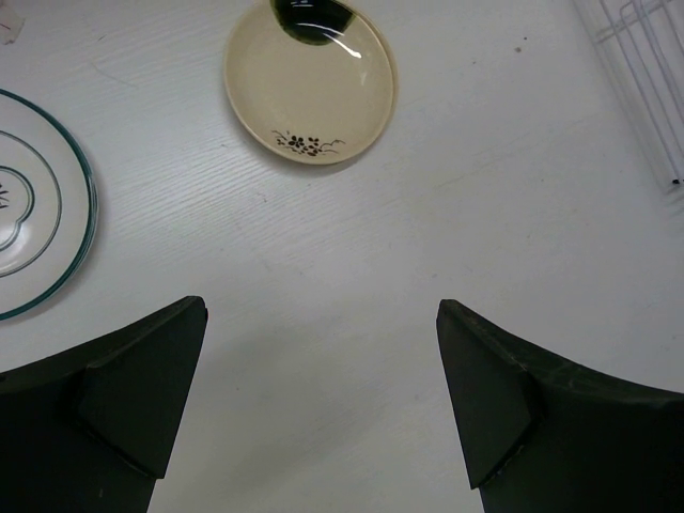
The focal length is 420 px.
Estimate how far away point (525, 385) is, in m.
0.080
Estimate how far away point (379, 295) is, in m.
0.402
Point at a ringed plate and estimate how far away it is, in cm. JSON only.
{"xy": [32, 203], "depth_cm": 32.7}
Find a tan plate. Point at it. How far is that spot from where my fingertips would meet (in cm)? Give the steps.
Where the fingertips would meet: at (318, 307), depth: about 14.9 cm
Tan plate: at (310, 91), depth: about 38.0 cm
Forward = object depth - fingertip depth = 38.0 - 14.9 = 23.1 cm
Right of the fingertips: about -1.6 cm
Down from the fingertips: about -17.0 cm
Straight-line distance = sqrt(forward^2 + right^2 + down^2) = sqrt(23.1^2 + (-1.6)^2 + (-17.0)^2) = 28.7 cm
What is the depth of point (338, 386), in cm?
39.4
